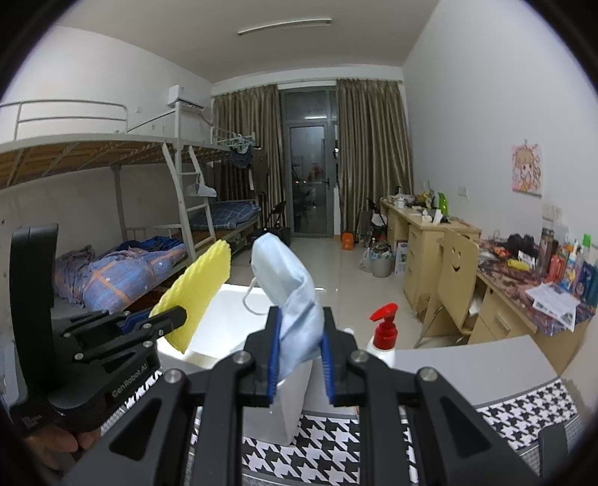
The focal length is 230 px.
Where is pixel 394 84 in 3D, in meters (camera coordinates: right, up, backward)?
(1.558, 2.796, -2.748)

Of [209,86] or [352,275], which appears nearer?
[352,275]

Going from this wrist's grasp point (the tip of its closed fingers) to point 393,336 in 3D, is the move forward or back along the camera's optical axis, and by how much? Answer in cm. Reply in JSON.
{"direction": "forward", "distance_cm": 10.2}

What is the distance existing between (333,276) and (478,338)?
1.845 m

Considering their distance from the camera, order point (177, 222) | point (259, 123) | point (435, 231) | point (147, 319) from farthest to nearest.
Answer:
point (259, 123), point (177, 222), point (435, 231), point (147, 319)

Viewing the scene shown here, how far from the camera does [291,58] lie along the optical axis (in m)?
2.645

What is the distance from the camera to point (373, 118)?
301.5cm

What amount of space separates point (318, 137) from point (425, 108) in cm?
181.8

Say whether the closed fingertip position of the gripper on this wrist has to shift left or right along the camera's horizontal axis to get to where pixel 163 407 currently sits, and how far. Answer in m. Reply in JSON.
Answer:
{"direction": "left", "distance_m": 0.040}

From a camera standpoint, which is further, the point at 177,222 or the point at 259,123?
the point at 259,123

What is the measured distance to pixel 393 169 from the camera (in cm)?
323.6

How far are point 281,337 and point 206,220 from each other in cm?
329.1

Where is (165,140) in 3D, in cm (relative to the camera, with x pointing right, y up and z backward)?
(-105.0, 90.1, -141.1)

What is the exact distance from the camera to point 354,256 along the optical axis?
306.4cm

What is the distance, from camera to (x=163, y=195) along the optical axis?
2606 mm

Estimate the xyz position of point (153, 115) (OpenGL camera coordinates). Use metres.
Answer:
(-1.929, 1.836, -2.139)

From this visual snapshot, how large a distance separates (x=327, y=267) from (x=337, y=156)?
72.71 inches

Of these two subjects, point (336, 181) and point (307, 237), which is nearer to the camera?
point (336, 181)

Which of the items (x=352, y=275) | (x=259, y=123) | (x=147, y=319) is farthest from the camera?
(x=259, y=123)

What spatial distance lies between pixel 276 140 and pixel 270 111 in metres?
0.534

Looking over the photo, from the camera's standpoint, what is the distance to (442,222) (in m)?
1.603

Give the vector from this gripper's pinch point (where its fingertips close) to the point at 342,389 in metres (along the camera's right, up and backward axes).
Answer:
(0.013, -0.007, 0.065)

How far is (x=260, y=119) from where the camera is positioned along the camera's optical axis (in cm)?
329.9

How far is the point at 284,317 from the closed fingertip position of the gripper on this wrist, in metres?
0.031

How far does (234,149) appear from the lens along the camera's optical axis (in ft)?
8.479

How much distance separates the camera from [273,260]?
126 millimetres

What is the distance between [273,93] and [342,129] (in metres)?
1.324
